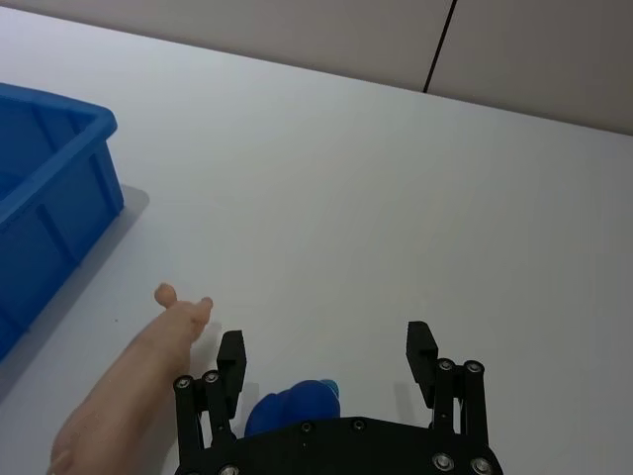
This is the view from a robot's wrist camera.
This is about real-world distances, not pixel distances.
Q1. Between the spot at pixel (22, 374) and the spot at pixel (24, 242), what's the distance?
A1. 6.8 cm.

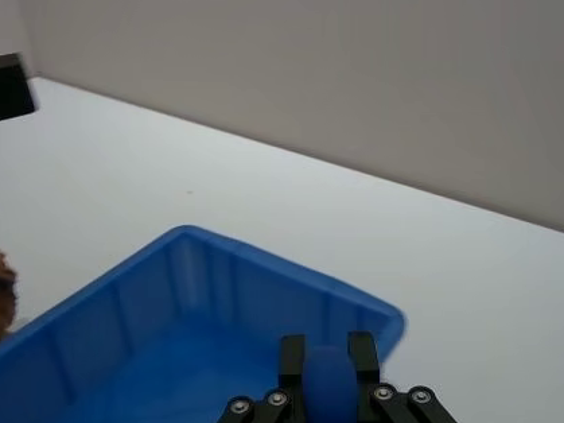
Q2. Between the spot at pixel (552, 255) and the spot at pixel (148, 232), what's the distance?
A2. 37.1 cm.

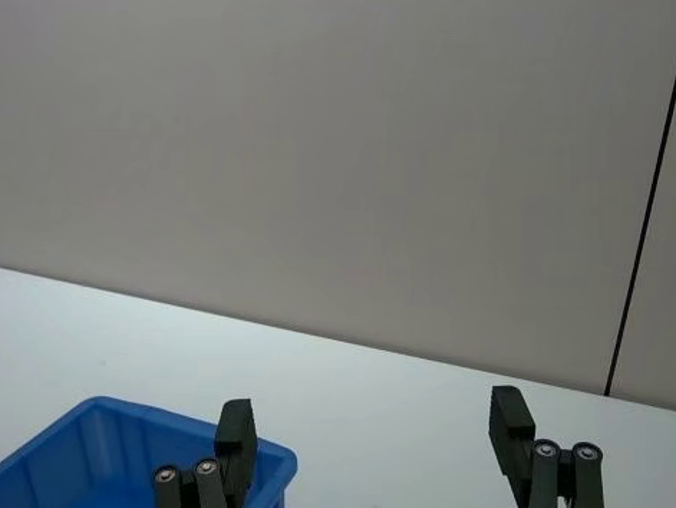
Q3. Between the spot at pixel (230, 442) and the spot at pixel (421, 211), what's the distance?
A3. 44.7 cm.

